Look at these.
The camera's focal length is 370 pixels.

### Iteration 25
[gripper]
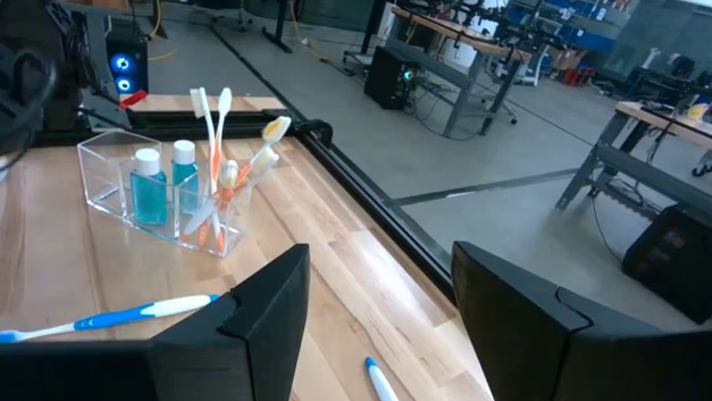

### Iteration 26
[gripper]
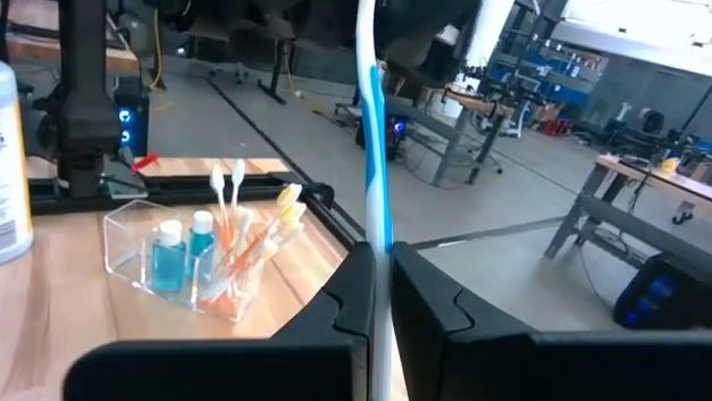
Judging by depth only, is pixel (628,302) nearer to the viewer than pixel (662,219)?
yes
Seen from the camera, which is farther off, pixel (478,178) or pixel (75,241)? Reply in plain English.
Of pixel (478,178) and pixel (75,241), the more distant from the viewpoint is pixel (478,178).
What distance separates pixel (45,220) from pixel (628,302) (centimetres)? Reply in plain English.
The real-world distance between pixel (45,220) and pixel (628,302) is approximately 279.0 cm.
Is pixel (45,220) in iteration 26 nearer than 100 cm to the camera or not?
yes
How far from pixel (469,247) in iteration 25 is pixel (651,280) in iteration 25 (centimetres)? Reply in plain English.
distance from pixel (651,280) in iteration 25 to pixel (469,247) in iteration 25 is roughly 274.2 cm
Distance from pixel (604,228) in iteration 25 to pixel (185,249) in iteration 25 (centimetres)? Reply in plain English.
Pixel (604,228) in iteration 25 lies at a distance from pixel (185,249) in iteration 25 of about 303.2 cm.
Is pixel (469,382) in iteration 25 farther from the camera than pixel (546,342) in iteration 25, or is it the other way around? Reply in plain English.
Seen from the camera, of pixel (469,382) in iteration 25 and pixel (546,342) in iteration 25 the further one is pixel (469,382) in iteration 25.
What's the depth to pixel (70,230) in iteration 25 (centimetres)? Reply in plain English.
The range from the camera to pixel (70,230) in iteration 25 is 39.4 cm.
